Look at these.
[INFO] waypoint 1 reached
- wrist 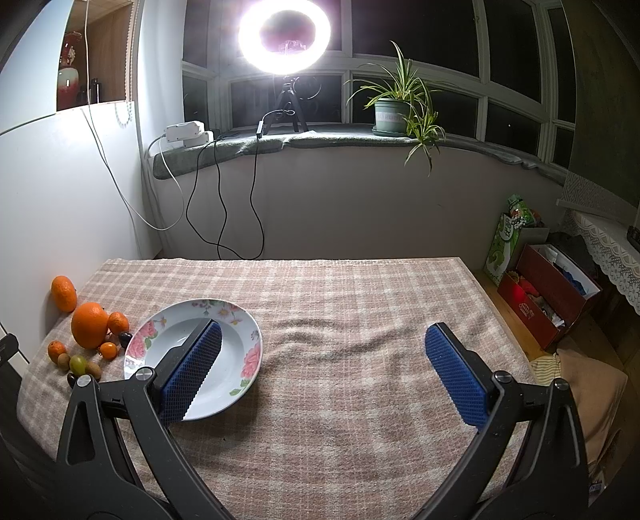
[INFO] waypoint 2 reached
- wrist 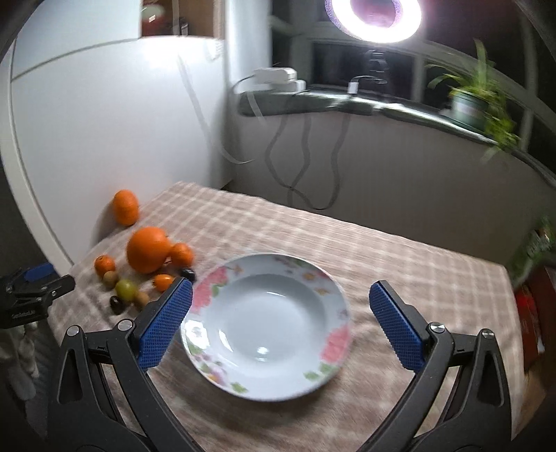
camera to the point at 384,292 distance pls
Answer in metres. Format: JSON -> {"estimate_m": 0.091}
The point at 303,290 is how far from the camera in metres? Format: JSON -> {"estimate_m": 0.245}
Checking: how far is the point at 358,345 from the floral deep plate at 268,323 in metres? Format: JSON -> {"estimate_m": 0.105}
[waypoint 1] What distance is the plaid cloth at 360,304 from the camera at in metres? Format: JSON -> {"estimate_m": 0.344}
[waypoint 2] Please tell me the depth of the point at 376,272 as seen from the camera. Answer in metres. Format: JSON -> {"estimate_m": 0.281}
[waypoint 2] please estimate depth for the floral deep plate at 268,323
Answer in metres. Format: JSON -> {"estimate_m": 0.221}
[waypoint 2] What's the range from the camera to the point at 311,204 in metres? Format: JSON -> {"estimate_m": 0.697}
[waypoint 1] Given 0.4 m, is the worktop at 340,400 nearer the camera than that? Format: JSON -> {"estimate": true}
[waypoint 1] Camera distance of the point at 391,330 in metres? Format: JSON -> {"estimate_m": 0.299}
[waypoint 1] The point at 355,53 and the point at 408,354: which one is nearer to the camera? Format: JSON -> {"estimate": "point at 408,354"}
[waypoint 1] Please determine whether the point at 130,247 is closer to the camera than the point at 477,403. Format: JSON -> {"estimate": false}
